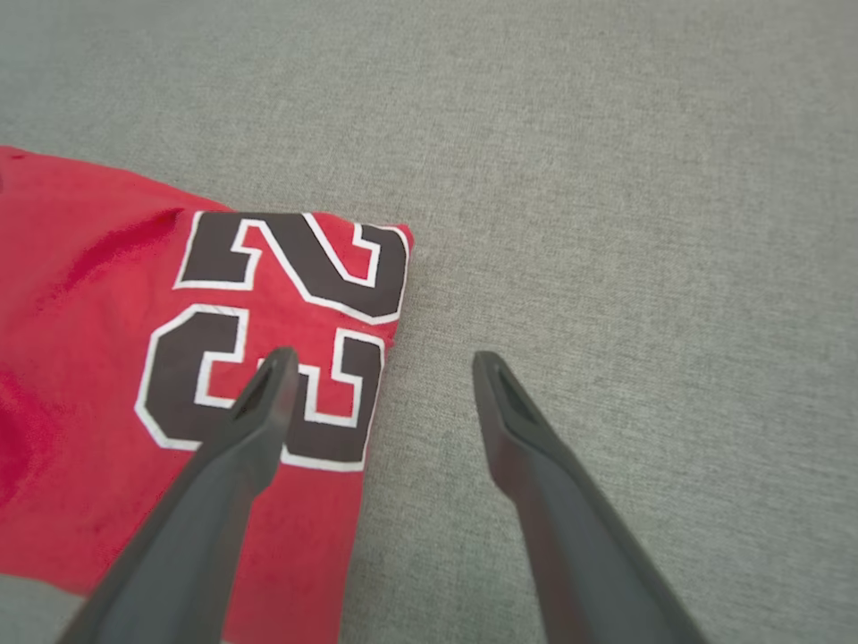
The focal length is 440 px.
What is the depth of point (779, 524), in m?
0.133
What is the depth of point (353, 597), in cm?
15.1
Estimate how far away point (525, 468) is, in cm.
7.5
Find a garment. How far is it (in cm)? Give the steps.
Position in the image: (64, 358)
Opposite edges: (57, 586), (138, 175)
Span in pixels = √((138 - 57)² + (586 - 175)²) = 419 px
Actual span ≈ 15.9 cm
Distance = focal length · actual span / span in pixels = 440 · 15.9 / 419 = 16.7 cm
